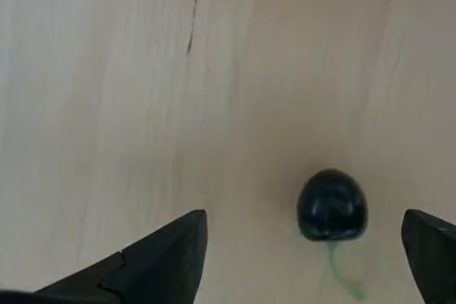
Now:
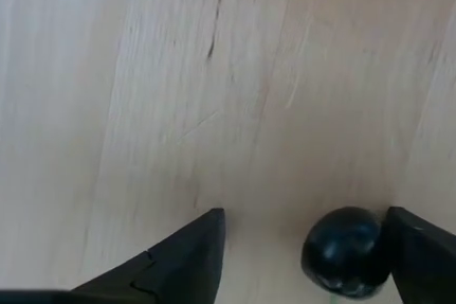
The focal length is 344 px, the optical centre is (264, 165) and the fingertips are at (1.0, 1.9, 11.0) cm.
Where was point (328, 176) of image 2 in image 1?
[295, 147]
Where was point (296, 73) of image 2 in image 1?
[263, 63]
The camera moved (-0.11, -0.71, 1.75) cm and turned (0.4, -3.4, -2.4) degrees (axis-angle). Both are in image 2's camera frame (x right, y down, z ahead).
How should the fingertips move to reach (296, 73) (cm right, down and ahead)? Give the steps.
In image 1: (263, 63)
Lens distortion: small
With the camera's turn undone = (263, 63) rotated by (-0.4, 3.4, 2.4) degrees = (288, 66)
Disparity in x = 288 - 296 = -8 px, too small to triangulate
Depth ≈ 9.7 cm
Right of the camera = (x - centre x) * depth / focal length = (296 - 264) * 9.7 / 344 = 0.9 cm
Down from the camera = (y - centre y) * depth / focal length = (73 - 165) * 9.7 / 344 = -2.6 cm
From the fingertips = (right, down, depth) - fingertips = (0.9, -2.6, 9.7) - (1.0, 1.9, 11.0) = (-0.1, -4.5, -1.3) cm
Between the fingers? no
